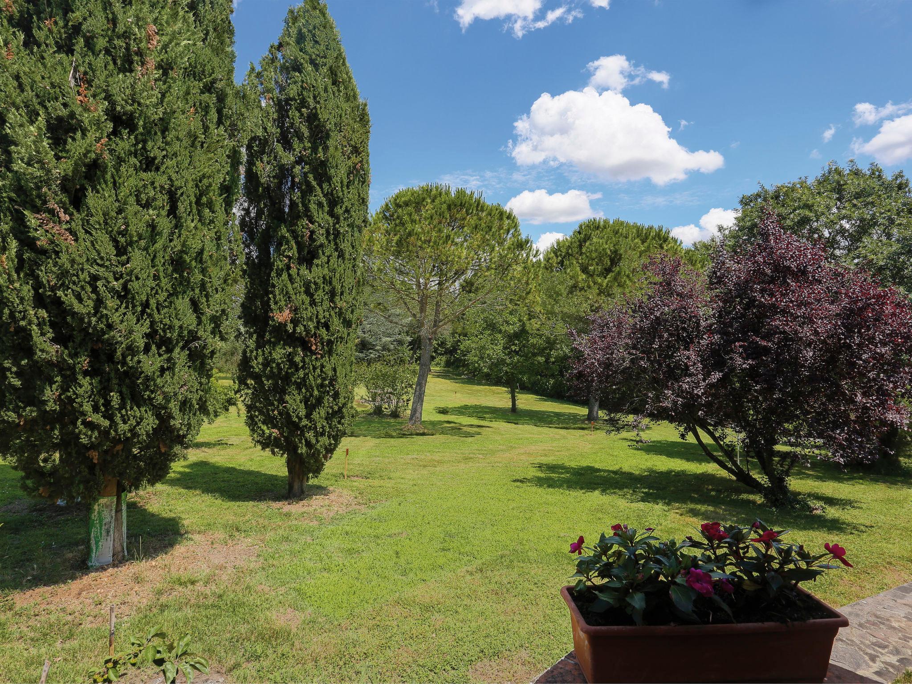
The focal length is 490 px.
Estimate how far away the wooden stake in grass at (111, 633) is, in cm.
332.8
